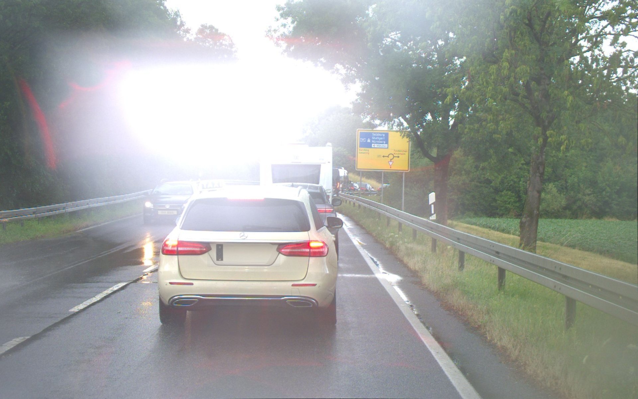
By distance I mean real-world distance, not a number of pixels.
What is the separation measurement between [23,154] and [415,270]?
20615 mm

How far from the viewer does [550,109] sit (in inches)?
1130

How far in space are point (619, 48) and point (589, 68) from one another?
6.68 ft

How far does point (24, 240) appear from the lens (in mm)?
27342

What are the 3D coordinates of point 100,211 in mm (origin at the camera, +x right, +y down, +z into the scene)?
(-7944, 577, 41759)

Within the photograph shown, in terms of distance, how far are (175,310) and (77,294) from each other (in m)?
5.00

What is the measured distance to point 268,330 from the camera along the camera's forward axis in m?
10.8

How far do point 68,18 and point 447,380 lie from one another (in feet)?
95.3

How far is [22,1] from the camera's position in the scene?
114 ft

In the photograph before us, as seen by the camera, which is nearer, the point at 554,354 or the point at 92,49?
the point at 554,354

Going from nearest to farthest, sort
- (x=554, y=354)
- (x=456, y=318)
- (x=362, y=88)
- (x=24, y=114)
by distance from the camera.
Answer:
(x=554, y=354), (x=456, y=318), (x=24, y=114), (x=362, y=88)

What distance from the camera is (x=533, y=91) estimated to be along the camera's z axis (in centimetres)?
3189

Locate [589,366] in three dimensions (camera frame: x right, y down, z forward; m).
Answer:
(2.10, 1.31, 8.76)

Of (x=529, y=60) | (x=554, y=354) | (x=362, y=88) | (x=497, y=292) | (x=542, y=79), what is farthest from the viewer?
(x=362, y=88)

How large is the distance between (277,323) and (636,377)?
3559mm

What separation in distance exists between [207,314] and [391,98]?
108 feet

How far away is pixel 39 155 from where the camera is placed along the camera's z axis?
37.9 m

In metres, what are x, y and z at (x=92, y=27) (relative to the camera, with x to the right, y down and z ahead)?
(-7.16, -5.32, 36.27)

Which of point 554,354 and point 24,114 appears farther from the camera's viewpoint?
point 24,114

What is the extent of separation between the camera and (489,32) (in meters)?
29.6

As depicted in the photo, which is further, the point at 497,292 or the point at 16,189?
the point at 16,189

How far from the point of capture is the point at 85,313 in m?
13.4

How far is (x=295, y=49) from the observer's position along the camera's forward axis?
4726 centimetres
